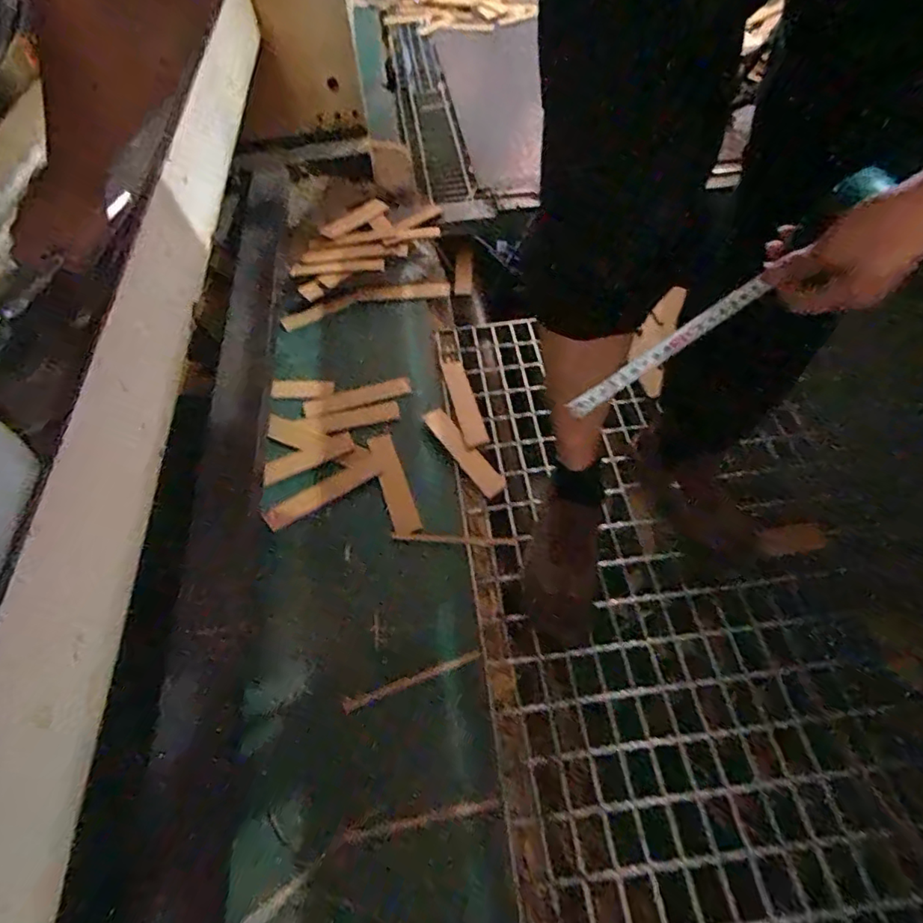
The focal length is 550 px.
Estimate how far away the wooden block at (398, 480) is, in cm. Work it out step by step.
Opposite edges: (379, 435), (410, 536)
Physical size ≈ 16.7 cm
Size in the image = √((410 - 379)² + (536 - 435)²) = 106 px
Depth = focal length · physical size / size in the image = 550 · 16.7 / 106 = 86.7 cm
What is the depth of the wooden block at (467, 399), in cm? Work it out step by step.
Opposite edges: (449, 361), (479, 447)
Physical size ≈ 15.9 cm
Size in the image = √((479 - 449)² + (447 - 361)²) = 91 px
Depth = focal length · physical size / size in the image = 550 · 15.9 / 91 = 96.1 cm
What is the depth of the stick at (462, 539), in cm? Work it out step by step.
Opposite edges: (390, 535), (516, 544)
Physical size ≈ 18.5 cm
Size in the image = √((516 - 390)² + (544 - 535)²) = 126 px
Depth = focal length · physical size / size in the image = 550 · 18.5 / 126 = 80.8 cm
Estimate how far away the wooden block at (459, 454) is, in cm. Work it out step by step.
Opposite edges: (427, 412), (500, 493)
Physical size ≈ 17.8 cm
Size in the image = √((500 - 427)² + (493 - 412)²) = 109 px
Depth = focal length · physical size / size in the image = 550 · 17.8 / 109 = 89.8 cm
